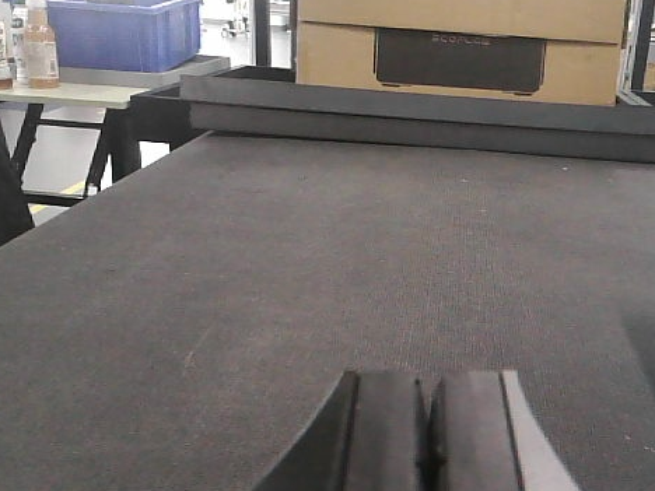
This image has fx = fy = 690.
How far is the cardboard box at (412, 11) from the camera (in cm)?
97.7
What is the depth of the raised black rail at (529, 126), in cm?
99.5
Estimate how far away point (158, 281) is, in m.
0.541
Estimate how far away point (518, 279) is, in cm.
58.1
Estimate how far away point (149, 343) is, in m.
0.452
